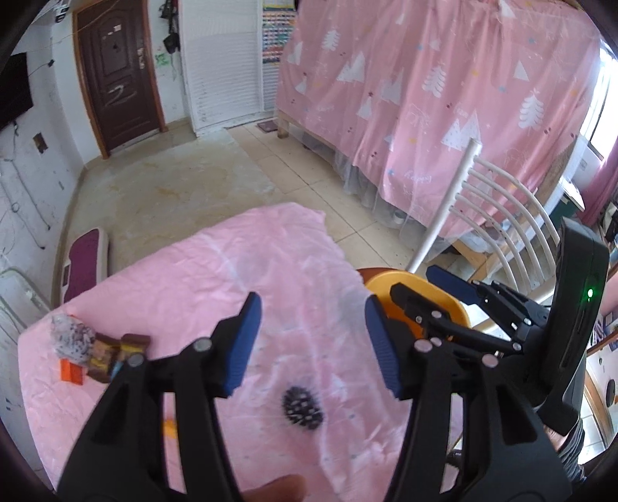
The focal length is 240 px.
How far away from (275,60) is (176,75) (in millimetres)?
1111

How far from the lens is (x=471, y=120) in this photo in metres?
0.779

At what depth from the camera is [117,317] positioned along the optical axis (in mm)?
203

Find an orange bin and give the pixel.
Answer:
(410,284)

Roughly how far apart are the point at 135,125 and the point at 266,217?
2.855 m

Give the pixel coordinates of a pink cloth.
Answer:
[270, 270]

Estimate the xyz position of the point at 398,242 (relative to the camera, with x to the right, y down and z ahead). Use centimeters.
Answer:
(49.5, -0.9, 130.8)

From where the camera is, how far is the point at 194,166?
1.692 meters

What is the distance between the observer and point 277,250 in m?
0.274

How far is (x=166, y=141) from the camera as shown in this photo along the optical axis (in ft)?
6.545

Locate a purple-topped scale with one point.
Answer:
[83, 263]

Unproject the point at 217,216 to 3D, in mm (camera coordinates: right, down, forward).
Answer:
(-573, -165, 1348)

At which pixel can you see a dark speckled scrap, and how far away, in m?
[302, 406], 0.166 m

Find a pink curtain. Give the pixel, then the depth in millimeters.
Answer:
(444,97), 830 millimeters

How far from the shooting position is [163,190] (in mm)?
1489

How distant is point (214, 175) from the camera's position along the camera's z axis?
5.284ft

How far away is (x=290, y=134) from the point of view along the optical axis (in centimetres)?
202.8

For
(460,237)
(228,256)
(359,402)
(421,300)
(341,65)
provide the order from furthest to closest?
1. (341,65)
2. (460,237)
3. (228,256)
4. (359,402)
5. (421,300)

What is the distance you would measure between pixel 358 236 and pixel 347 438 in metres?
1.208

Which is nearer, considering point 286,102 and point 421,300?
point 421,300

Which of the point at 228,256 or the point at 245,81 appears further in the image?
the point at 245,81

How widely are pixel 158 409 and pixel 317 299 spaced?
0.203 m
